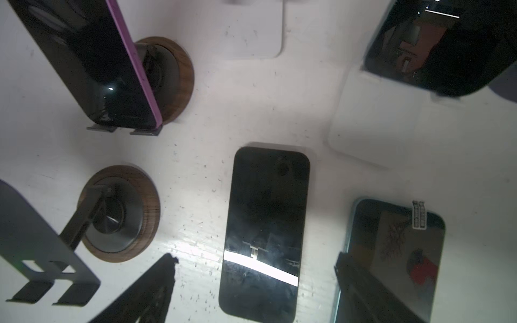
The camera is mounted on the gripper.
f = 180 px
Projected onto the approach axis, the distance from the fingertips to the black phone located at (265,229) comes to 0.062 meters.
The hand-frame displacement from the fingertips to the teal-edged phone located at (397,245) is 0.117 meters right, 0.040 meters down and 0.044 meters forward.
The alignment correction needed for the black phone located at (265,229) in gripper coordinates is 0.007 meters right and 0.042 meters down.
